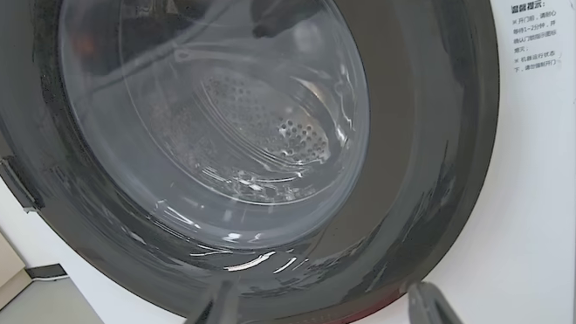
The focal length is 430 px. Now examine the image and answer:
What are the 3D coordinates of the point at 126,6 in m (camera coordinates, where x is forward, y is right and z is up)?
(0.439, -0.147, 0.139)

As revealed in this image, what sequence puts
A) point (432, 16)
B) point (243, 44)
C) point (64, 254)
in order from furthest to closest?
point (64, 254)
point (243, 44)
point (432, 16)

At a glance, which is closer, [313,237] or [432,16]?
[432,16]

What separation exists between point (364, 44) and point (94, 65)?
0.279m

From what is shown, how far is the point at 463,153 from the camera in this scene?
0.349 m

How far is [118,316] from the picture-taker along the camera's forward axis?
1.983 feet

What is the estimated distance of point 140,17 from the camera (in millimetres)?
445

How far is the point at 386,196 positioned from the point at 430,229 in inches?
2.01

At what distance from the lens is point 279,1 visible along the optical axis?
0.397 m

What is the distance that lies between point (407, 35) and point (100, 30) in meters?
0.292

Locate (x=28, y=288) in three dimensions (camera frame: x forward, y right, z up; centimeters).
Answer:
(155.6, -95.2, -45.9)

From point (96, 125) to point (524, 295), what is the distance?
505 millimetres

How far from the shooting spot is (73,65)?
0.471 meters

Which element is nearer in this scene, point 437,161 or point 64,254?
point 437,161

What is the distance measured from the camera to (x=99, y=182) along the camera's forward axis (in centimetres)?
51.0

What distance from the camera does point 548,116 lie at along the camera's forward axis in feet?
1.187

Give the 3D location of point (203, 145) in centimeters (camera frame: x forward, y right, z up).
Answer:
(49.5, -9.2, 1.7)

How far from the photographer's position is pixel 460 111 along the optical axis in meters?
0.339

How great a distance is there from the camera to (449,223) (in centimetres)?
37.7

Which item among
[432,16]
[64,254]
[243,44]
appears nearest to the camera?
[432,16]

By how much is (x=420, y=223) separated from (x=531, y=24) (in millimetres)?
177

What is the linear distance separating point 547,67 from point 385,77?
13.0cm

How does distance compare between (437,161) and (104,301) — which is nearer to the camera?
(437,161)
